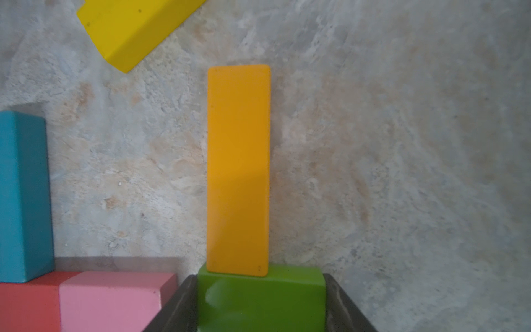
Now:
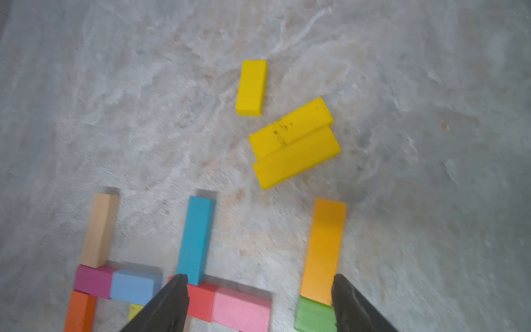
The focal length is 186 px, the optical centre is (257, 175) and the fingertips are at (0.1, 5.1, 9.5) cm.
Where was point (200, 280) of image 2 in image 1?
[38, 270]
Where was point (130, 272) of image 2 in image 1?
out of view
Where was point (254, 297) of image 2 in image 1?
[144, 273]
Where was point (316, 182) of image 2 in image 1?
[218, 30]
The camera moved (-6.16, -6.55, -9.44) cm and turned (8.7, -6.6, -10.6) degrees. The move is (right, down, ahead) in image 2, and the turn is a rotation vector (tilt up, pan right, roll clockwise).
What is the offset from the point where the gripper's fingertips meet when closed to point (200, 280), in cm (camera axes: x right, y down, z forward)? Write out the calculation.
Same point in image 1: (38, 270)
Lens distortion: small
Without the rotation = (38, 270) rotated by (-8.7, 6.6, 10.6) degrees = (56, 254)
Shift in x = 56 - 200 = -144 px
Pixels from centre = 56 - 257 = -201 px
Depth = (focal length * move right - pixels from centre * move ahead) / shift = (186 * (-6.16) - (-201) * (-9.44)) / (-144) = (-1145.76 - 1897.44) / (-144) = -3043.2 / (-144) = 21.1 cm
Right of the camera ≈ -6.4 cm
Down from the camera ≈ 11.0 cm
From the fingertips = (right, down, depth) - fingertips = (-6.4, 11.0, 21.1) - (0.1, 5.1, 9.5) = (-6.5, 5.9, 11.6) cm
Between the fingers? no
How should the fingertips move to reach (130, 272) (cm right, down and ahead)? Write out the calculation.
Same point in image 1: out of view, so can't triangulate
Estimated depth ≈ 23.6 cm
Right of the camera ≈ -16.0 cm
Down from the camera ≈ 11.4 cm
From the fingertips = (right, down, depth) - fingertips = (-16.0, 11.4, 23.6) - (0.1, 5.1, 9.5) = (-16.1, 6.3, 14.1) cm
Between the fingers? no
